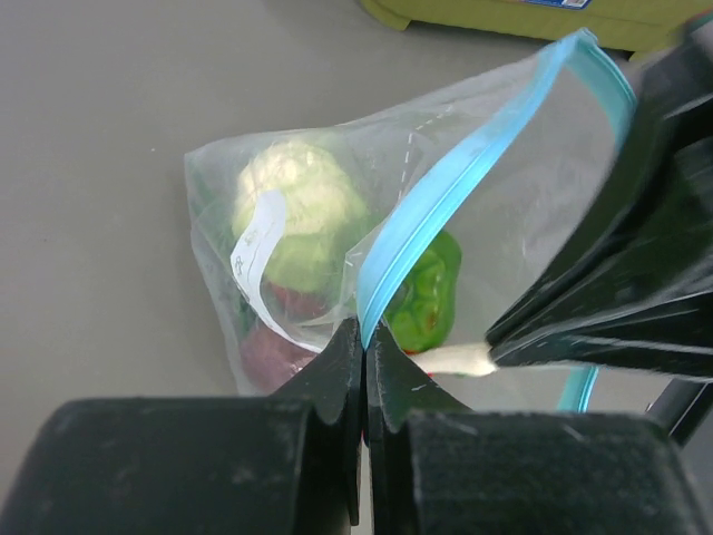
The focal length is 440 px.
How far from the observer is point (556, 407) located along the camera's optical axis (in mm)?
358

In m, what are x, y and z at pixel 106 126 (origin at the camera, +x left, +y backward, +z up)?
(0.200, -0.336, 0.111)

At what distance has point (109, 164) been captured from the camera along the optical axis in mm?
332

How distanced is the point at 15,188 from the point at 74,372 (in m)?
0.143

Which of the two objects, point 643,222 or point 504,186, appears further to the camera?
point 504,186

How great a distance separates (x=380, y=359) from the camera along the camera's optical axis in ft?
0.340

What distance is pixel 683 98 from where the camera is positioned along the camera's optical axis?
0.099 metres

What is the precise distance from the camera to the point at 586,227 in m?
0.141

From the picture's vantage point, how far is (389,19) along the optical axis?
15.43 inches

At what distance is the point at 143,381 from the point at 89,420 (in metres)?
0.312

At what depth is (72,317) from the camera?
307 millimetres

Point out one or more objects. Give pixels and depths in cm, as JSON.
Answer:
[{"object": "pale green cabbage", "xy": [300, 205], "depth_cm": 26.0}]

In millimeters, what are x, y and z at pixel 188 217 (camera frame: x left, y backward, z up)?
(134, -334, 39)

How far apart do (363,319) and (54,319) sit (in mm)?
285

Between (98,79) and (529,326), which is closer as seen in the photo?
(529,326)

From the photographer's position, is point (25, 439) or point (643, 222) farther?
point (25, 439)

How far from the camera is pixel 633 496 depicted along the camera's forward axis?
1.18 inches
